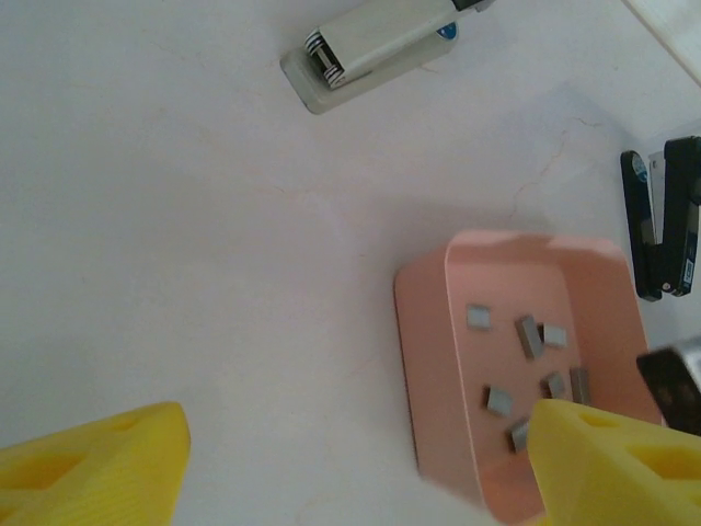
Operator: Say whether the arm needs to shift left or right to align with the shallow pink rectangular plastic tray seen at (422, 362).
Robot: Right
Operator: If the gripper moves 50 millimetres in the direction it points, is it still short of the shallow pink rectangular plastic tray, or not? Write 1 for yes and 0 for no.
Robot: 1
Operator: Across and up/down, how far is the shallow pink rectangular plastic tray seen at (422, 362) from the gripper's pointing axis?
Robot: Right 31 millimetres and down 57 millimetres
